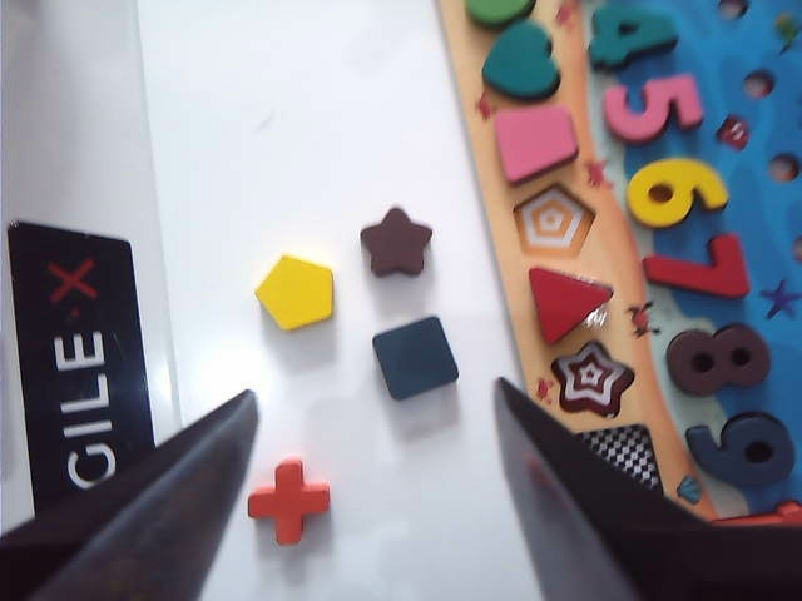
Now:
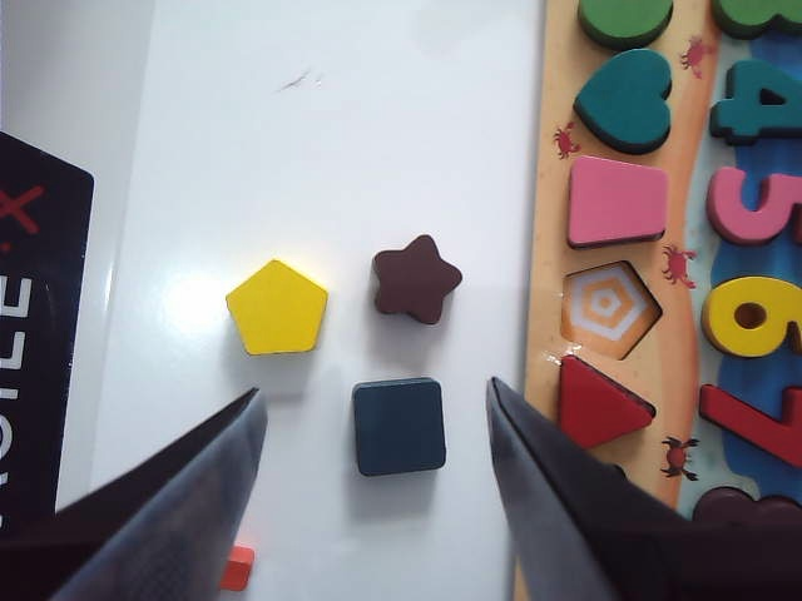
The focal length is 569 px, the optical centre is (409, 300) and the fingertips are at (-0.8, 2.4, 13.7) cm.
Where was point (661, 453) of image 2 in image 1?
[627, 321]
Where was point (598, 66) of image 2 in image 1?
[493, 44]
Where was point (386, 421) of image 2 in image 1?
[403, 356]
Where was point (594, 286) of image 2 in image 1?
[538, 209]
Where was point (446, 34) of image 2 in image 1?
[371, 55]
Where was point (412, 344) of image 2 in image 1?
[410, 292]
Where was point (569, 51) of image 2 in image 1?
[468, 41]
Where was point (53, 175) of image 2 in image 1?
[98, 250]
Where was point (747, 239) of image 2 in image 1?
[643, 137]
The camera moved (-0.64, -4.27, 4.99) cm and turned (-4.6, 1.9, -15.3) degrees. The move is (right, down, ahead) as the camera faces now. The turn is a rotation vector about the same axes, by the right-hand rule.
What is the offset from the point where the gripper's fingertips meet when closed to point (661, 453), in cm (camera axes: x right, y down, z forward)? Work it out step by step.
Same point in image 1: (627, 321)
Lens distortion: small
Without the rotation = (627, 321) rotated by (4.6, -1.9, 15.3) degrees = (598, 329)
Shift in y = 329 − 453 = -124 px
Pixels from centre = 329 − 300 = 29 px
Depth = (focal length × move down − pixels from centre × move ahead) / shift = (569 × (-4.27) − 29 × 4.99) / (-124) = (-2429.63 − 144.71) / (-124) = -2574.34 / (-124) = 20.8 cm
Right of the camera = (x − centre x) × depth / focal length = (661 − 409) × 20.8 / 569 = 9.2 cm
Down from the camera = (y − centre y) × depth / focal length = (453 − 300) × 20.8 / 569 = 5.6 cm
From the fingertips = (right, down, depth) − fingertips = (9.2, 5.6, 20.8) − (-0.8, 2.4, 13.7) = (10.0, 3.2, 7.1) cm
Would the fingertips close on that exact spot? no
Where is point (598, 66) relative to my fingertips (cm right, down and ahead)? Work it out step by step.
Same point in image 1: (493, 44)
Lens distortion: small
Without the rotation = (493, 44) rotated by (4.6, -1.9, 15.3) degrees = (550, 20)
Shift in x = 550 − 598 = -48 px
Pixels from centre = 550 − 409 = 141 px
Depth = (focal length × move right − pixels from centre × move ahead) / shift = (569 × (-0.64) − 141 × 4.99) / (-48) = (-364.16 − 703.59) / (-48) = -1067.75 / (-48) = 22.2 cm
Right of the camera = (x − centre x) × depth / focal length = (598 − 409) × 22.2 / 569 = 7.4 cm
Down from the camera = (y − centre y) × depth / focal length = (66 − 300) × 22.2 / 569 = -9.1 cm
From the fingertips = (right, down, depth) − fingertips = (7.4, -9.1, 22.2) − (-0.8, 2.4, 13.7) = (8.2, -11.5, 8.5) cm
Would the fingertips close on that exact spot? no
